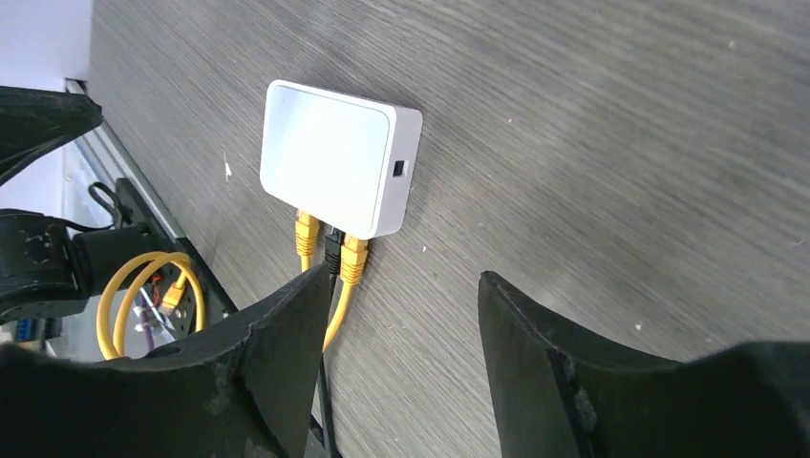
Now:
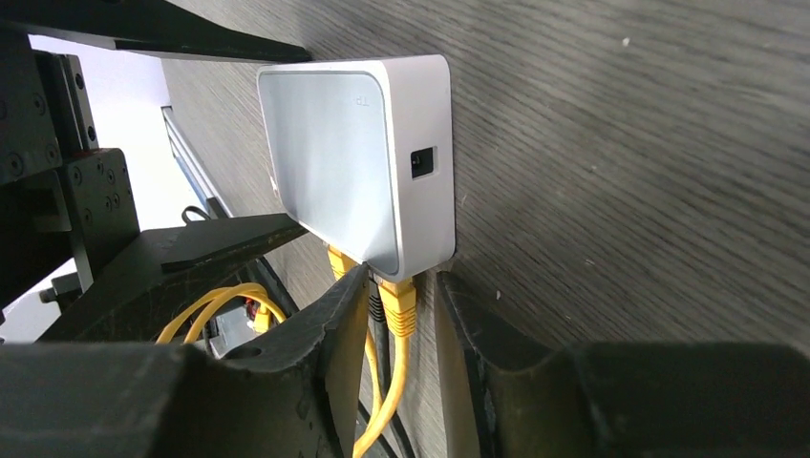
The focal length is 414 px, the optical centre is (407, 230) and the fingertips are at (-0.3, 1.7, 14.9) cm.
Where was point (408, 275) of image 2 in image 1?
[373, 236]
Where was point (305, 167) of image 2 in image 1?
[300, 154]
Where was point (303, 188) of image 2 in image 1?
[292, 169]
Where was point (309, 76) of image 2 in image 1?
[326, 100]
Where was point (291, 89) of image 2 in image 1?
[305, 104]
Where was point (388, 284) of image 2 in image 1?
[351, 243]
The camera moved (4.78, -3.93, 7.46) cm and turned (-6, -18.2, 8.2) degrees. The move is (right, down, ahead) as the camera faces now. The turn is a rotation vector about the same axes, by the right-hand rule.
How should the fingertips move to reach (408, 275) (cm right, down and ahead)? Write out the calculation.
Match in image 1: (373, 236)
Lens distortion: small
Corrected for the turn = (373, 236) rotated by (6, 18.2, -8.2) degrees = (504, 187)
Disparity in x = 504 - 408 = 96 px
Pixels from centre = 504 - 407 = 97 px
Depth = (focal length × move right - pixels from centre × move ahead) / disparity = (414 × 4.78 - 97 × 7.46) / 96 = (1978.92 - 723.62) / 96 = 1255.3 / 96 = 13.1 cm
Right of the camera = (x - centre x) × depth / focal length = (408 - 407) × 13.1 / 414 = 0.0 cm
Down from the camera = (y - centre y) × depth / focal length = (275 - 230) × 13.1 / 414 = 1.4 cm
Offset = (right, down, depth) - fingertips = (0.0, 1.4, 13.1) - (-0.3, 1.7, 14.9) = (0.3, -0.3, -1.8) cm
Would the fingertips close on that exact spot? maybe
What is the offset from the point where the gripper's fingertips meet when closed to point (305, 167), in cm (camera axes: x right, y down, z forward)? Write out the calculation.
Match in image 1: (300, 154)
Lens distortion: small
Corrected for the turn = (300, 154) rotated by (6, 18.2, -8.2) degrees = (420, 118)
Disparity in x = 420 - 305 = 115 px
Pixels from centre = 420 - 407 = 13 px
Depth = (focal length × move right - pixels from centre × move ahead) / disparity = (414 × 4.78 - 13 × 7.46) / 115 = (1978.92 - 96.98) / 115 = 1881.94 / 115 = 16.4 cm
Right of the camera = (x - centre x) × depth / focal length = (305 - 407) × 16.4 / 414 = -4.0 cm
Down from the camera = (y - centre y) × depth / focal length = (167 - 230) × 16.4 / 414 = -2.5 cm
Offset = (right, down, depth) - fingertips = (-4.0, -2.5, 16.4) - (-0.3, 1.7, 14.9) = (-3.7, -4.2, 1.5) cm
Would the fingertips close on that exact spot? no
